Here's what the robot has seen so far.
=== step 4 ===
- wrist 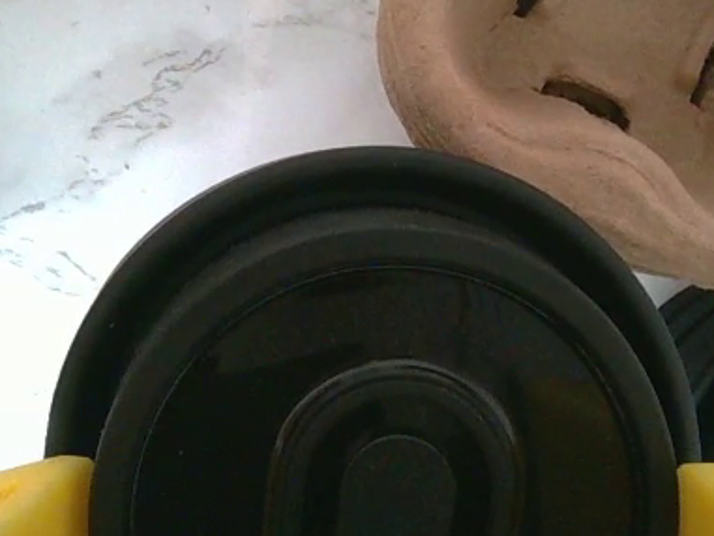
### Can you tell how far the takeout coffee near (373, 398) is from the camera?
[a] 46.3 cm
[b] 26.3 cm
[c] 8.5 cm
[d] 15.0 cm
[c] 8.5 cm

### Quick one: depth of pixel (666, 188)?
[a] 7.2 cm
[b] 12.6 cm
[b] 12.6 cm

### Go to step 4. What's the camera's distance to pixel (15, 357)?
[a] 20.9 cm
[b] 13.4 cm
[a] 20.9 cm

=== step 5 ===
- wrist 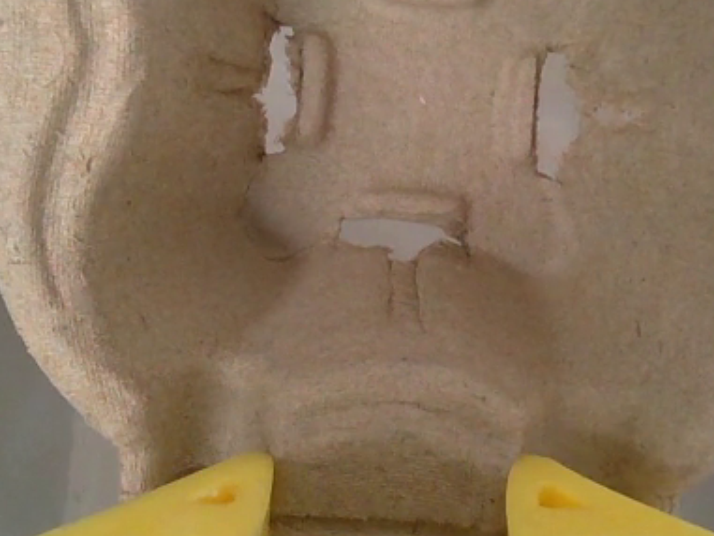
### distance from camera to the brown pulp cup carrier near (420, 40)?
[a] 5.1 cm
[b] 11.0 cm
[b] 11.0 cm

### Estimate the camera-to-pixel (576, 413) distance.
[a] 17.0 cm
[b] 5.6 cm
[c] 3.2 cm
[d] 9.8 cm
[d] 9.8 cm

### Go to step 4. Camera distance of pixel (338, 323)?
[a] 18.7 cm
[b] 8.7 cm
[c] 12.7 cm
[b] 8.7 cm

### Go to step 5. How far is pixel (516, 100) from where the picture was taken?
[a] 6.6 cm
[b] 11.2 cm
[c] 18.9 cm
[b] 11.2 cm

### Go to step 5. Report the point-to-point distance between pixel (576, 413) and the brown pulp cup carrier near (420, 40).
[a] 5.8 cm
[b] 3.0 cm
[a] 5.8 cm

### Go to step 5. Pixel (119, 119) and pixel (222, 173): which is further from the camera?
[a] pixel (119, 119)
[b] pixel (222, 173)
[b] pixel (222, 173)

